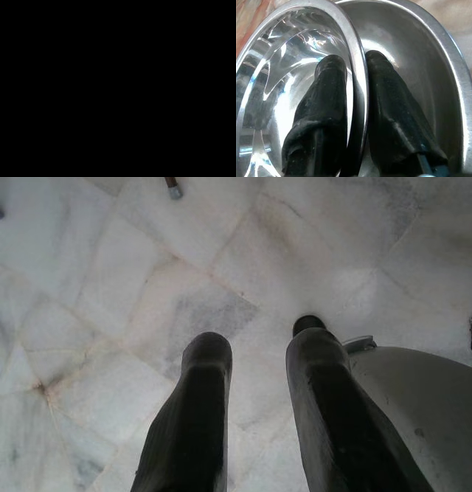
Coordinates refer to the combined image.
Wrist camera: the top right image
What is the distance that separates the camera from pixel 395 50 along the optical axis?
12.6cm

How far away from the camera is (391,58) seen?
0.426 feet

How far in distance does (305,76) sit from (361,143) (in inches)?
4.01

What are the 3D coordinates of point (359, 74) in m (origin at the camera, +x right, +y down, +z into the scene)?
(0.002, -0.005, 0.070)

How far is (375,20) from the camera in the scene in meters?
0.130

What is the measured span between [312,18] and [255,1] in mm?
362

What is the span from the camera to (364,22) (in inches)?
5.35

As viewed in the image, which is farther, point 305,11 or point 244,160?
point 244,160

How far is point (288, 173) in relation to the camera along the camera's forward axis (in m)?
0.064

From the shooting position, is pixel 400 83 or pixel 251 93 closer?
pixel 400 83

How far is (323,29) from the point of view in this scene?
120mm

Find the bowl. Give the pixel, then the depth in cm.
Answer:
(284, 79), 15.9 cm

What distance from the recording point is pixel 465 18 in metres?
0.114

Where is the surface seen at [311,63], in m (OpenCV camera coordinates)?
(-0.034, -0.021, 0.148)

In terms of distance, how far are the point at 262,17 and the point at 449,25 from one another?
1.058 ft

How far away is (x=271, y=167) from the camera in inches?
5.67

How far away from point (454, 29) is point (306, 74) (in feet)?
0.363

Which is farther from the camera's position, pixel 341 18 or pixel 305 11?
pixel 305 11
